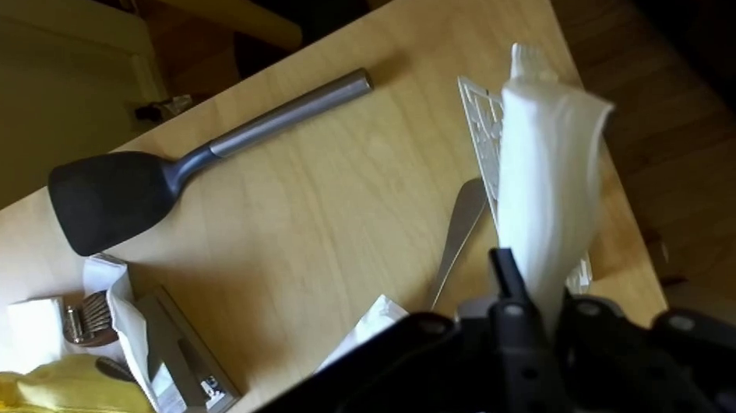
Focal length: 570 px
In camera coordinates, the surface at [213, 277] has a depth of 57.6 cm.
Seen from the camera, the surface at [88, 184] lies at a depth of 56.5 cm.
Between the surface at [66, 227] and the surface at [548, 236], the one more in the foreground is the surface at [548, 236].
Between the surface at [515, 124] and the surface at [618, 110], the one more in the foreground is the surface at [515, 124].
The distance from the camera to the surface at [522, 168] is 15.3 cm.
